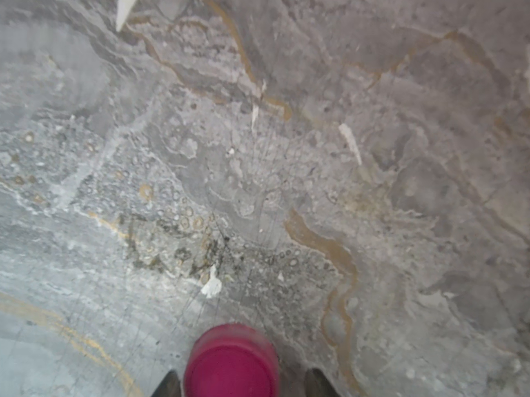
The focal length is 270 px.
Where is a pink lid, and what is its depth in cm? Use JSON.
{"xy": [230, 381], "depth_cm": 8.3}
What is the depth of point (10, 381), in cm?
10.9
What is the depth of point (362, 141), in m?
0.086
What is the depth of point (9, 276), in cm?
10.3
